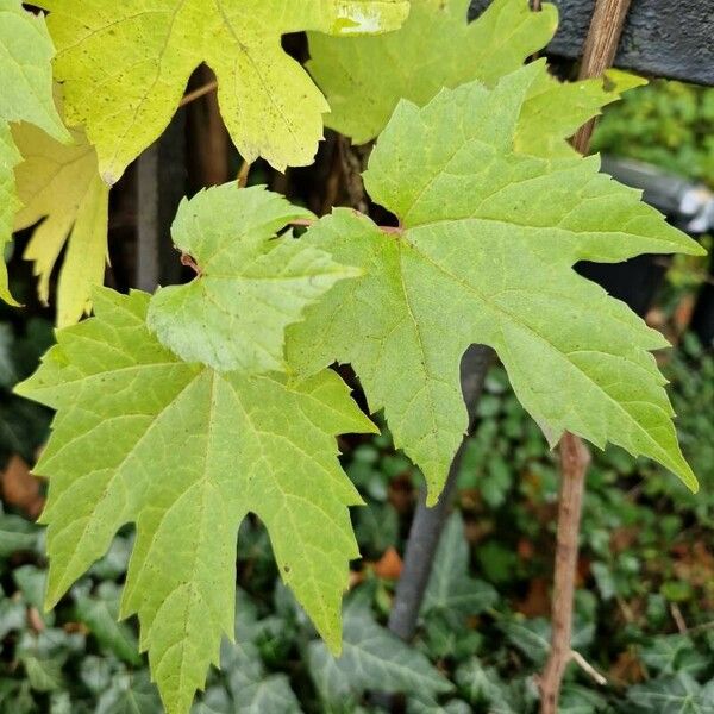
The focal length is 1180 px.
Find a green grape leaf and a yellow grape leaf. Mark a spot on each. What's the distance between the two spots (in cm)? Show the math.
Green grape leaf: pixel (493, 283), depth ≈ 42.1 cm
Yellow grape leaf: pixel (62, 217), depth ≈ 49.2 cm
Difference in the image plane ≈ 17.4 cm
Depth difference = 49.2 - 42.1 = 7.1 cm
Distance = √(difference in the image plane² + depth difference²) = √(17.4² + 7.1²) = 18.8 cm
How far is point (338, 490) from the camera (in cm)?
44.1
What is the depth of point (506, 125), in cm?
40.9
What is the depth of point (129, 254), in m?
0.705
